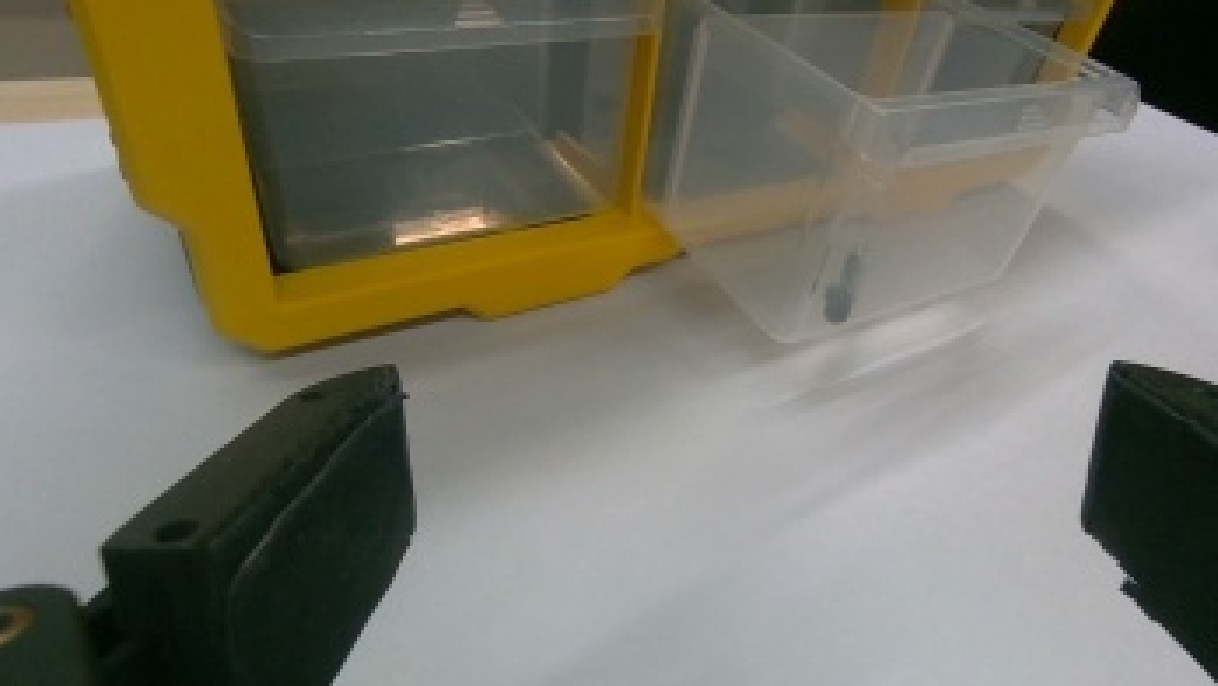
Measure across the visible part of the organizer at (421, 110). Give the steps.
Real size ≈ 24.3 cm
Opposite edges: (117, 140), (1069, 140)
Size in the image = 1069 − 117 = 952 px
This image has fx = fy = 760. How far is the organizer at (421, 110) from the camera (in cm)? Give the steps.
Distance = focal length × real size / size in the image = 760 × 24.3 / 952 = 19.4 cm
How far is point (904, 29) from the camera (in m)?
0.267
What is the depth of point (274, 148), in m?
0.196
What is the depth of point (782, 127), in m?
0.204
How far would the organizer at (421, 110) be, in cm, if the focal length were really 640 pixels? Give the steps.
Distance = focal length × real size / size in the image = 640 × 24.3 / 952 = 16.3 cm
